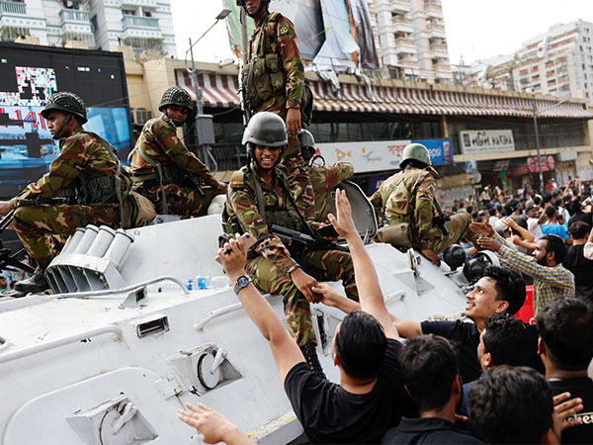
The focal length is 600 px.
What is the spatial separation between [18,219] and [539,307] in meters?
3.95

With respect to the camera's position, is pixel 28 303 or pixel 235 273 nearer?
pixel 235 273

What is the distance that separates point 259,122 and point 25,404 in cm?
220

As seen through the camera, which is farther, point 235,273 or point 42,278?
point 42,278

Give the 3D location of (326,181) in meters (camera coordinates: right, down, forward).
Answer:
(0.26, -0.35, 5.07)

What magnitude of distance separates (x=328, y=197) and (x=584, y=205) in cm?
872

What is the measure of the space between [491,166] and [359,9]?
15.4m

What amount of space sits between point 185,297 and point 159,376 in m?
0.68

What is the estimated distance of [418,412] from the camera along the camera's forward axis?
2.25 meters

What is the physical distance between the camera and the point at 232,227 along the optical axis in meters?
4.01

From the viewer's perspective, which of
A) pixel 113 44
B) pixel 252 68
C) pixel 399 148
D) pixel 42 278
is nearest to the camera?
pixel 42 278

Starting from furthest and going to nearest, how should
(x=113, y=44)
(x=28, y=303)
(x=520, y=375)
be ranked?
1. (x=113, y=44)
2. (x=28, y=303)
3. (x=520, y=375)

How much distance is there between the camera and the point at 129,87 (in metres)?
17.4

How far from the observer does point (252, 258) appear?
12.2 ft

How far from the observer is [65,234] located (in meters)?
4.57

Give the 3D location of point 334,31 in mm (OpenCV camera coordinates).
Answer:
(1327, -6672, 20844)

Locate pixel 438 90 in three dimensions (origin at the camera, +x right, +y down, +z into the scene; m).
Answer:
(6.80, -6.33, 28.66)

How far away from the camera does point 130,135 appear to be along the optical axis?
15.6 m

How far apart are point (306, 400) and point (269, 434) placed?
28.5 inches

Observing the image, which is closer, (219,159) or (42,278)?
(42,278)

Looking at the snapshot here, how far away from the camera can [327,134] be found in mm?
23344

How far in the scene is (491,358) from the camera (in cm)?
251

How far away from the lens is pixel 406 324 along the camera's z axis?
310 centimetres
